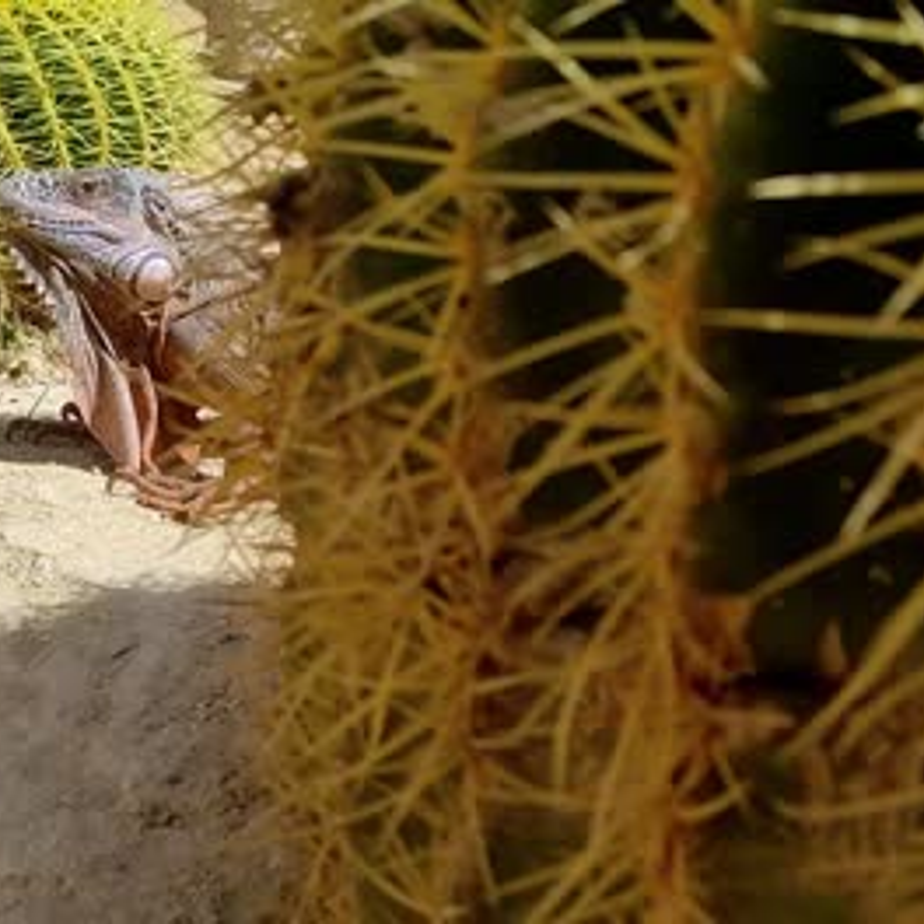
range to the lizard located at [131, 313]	1.402 metres
